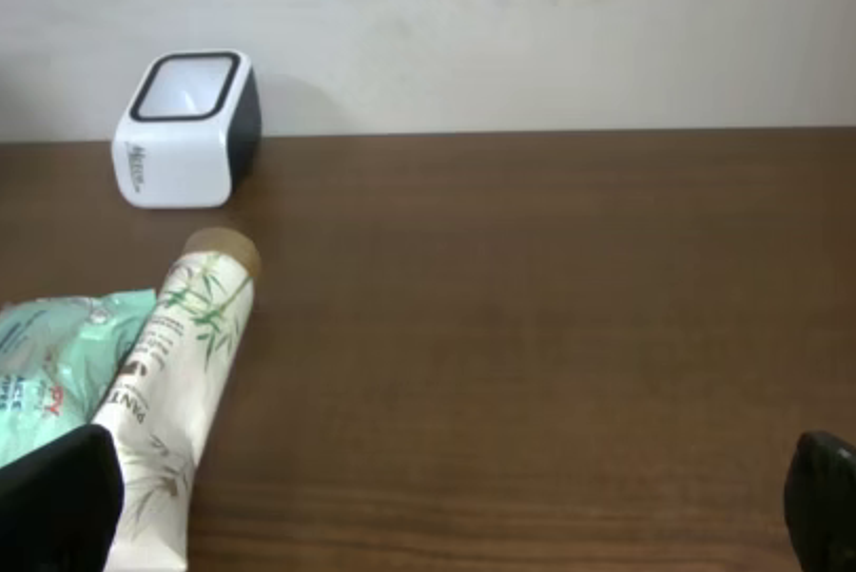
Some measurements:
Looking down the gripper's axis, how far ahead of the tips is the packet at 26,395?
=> That'd be 16.2 cm.
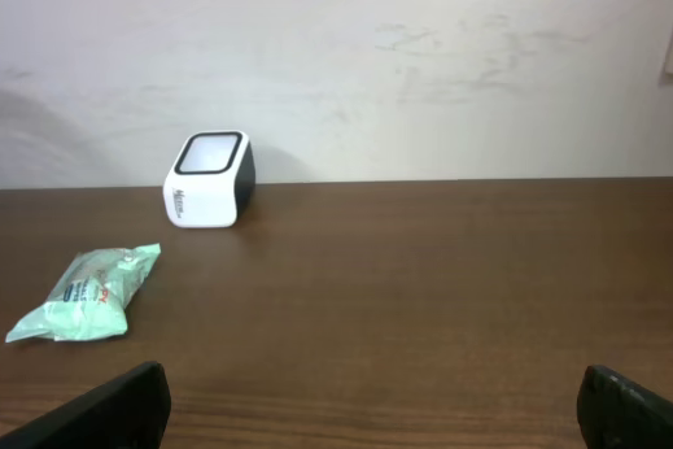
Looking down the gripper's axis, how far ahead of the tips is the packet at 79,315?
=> That'd be 21.0 cm.
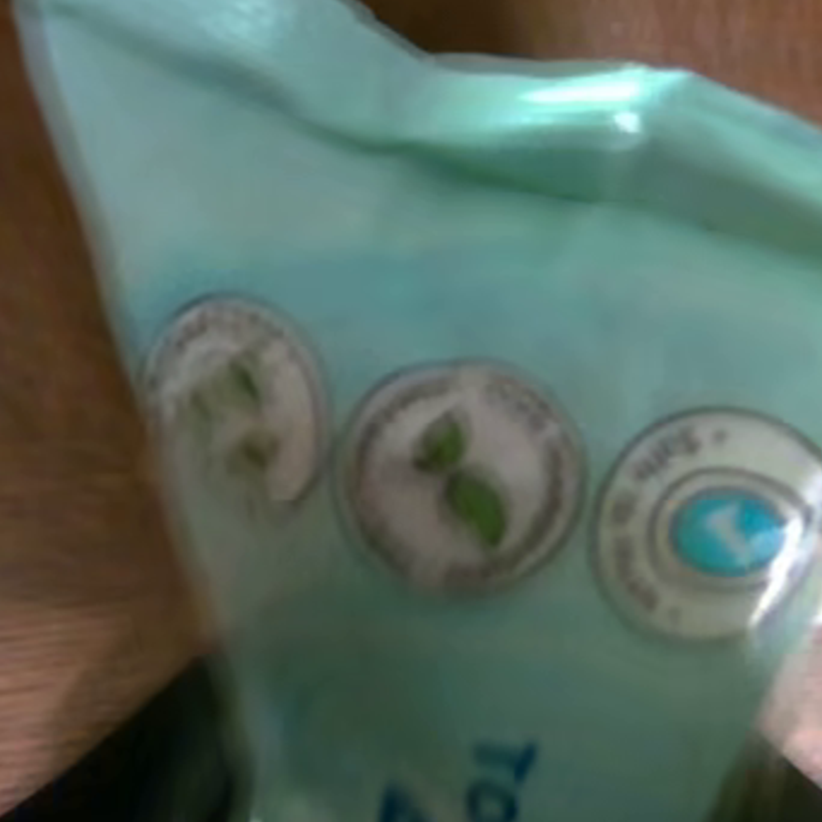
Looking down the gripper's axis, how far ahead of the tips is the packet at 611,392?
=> That'd be 0.6 cm.
